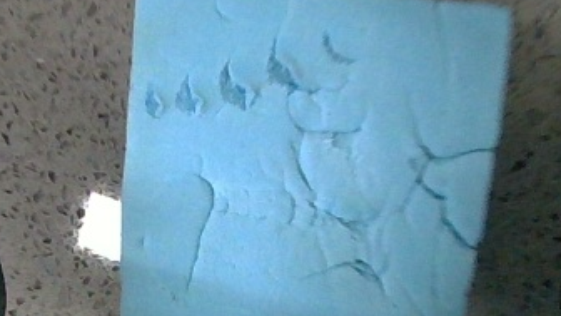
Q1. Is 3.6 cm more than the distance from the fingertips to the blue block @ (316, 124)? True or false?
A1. true

